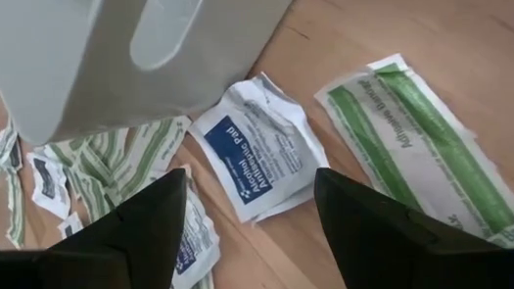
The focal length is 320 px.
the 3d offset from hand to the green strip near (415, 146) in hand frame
right: 5.1 cm, up: 1.3 cm and back: 0.2 cm

